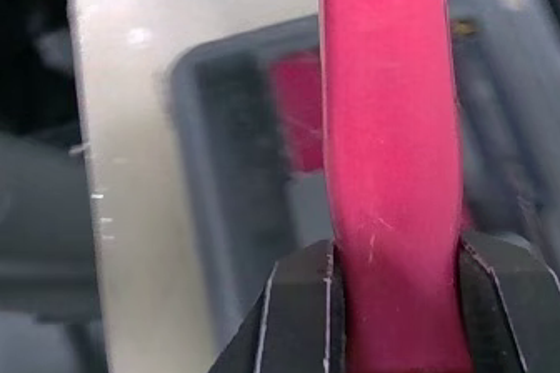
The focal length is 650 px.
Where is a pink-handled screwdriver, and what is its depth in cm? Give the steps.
Pixel: (384, 102)
Edges: (336, 242), (459, 233)
Size in pixels = √((459 - 336)² + (242 - 233)²) = 123 px
Actual size ≈ 1.8 cm
Distance = focal length · actual size / size in pixels = 650 · 1.8 / 123 = 9.5 cm
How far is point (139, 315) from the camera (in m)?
0.210
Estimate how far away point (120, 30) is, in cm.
25.1
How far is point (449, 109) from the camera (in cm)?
10.0
